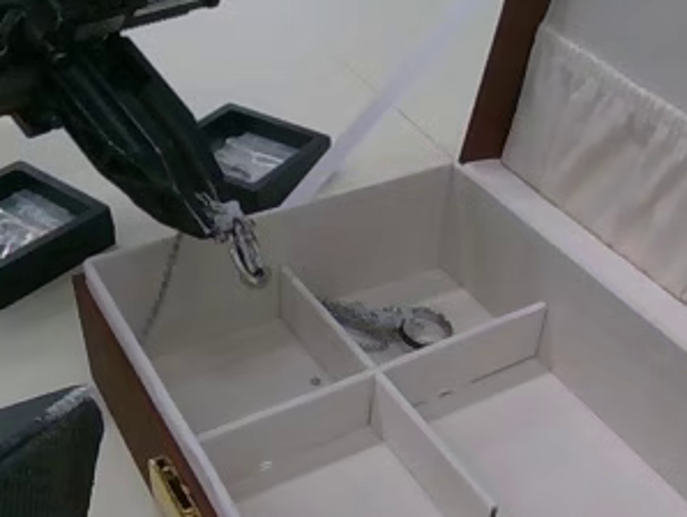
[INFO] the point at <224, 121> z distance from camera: 19.7 inches
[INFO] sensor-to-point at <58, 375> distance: 14.1 inches
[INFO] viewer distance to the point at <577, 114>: 14.1 inches
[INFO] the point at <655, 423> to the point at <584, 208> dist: 3.6 inches
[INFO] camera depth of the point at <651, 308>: 12.6 inches
